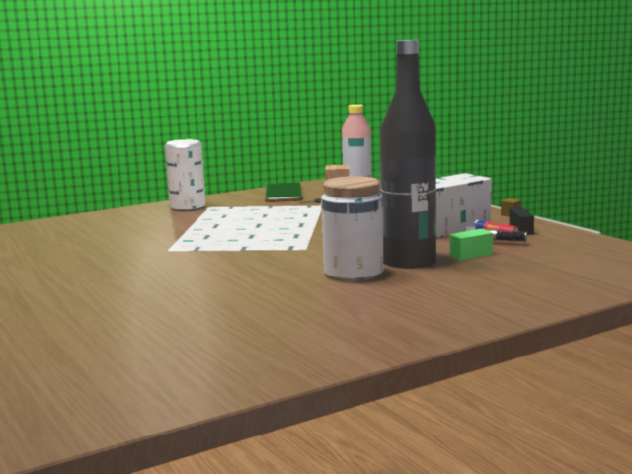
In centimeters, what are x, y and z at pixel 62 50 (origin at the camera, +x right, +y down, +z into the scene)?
(-102.0, -74.9, 349.7)

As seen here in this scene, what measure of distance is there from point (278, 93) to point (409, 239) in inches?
106.16

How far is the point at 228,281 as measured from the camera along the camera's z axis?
1.148 meters

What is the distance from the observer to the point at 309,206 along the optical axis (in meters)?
1.574

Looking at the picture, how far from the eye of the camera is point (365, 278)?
3.711ft

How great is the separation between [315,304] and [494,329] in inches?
8.66

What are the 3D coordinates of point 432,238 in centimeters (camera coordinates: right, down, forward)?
(15.8, 0.2, 118.2)

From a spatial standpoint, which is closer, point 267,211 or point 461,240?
point 461,240

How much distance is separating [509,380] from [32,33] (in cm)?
226.1

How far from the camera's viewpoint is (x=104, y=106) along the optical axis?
359.0cm

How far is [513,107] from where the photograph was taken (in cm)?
409.2

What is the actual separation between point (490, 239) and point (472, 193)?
0.144 metres

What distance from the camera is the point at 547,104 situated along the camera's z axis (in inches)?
162.90

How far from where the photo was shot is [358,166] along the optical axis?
69.35 inches

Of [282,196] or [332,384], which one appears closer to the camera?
[332,384]

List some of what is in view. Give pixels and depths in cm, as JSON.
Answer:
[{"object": "jar", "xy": [353, 228], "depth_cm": 110.7}, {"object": "bottle", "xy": [408, 169], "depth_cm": 114.5}]

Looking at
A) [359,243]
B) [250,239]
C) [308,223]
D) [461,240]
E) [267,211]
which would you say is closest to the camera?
[359,243]

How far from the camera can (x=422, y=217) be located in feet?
3.818
